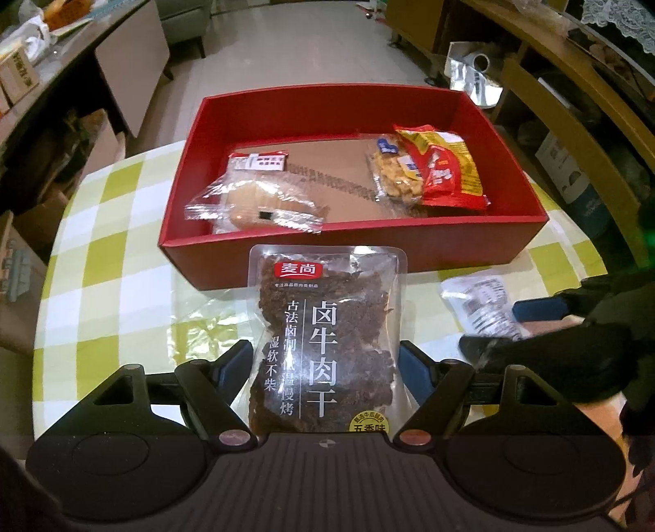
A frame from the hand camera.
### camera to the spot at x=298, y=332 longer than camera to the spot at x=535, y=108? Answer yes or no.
no

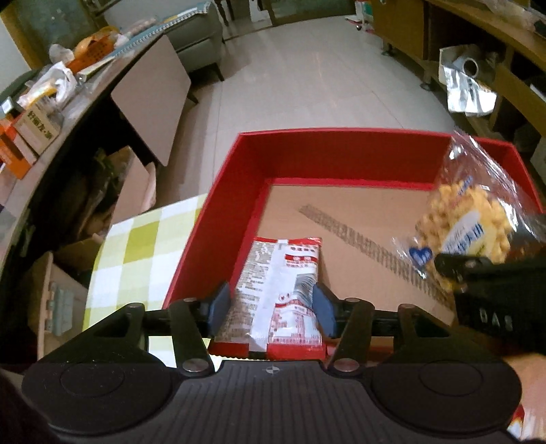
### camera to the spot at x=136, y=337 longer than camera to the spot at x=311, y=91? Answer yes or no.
no

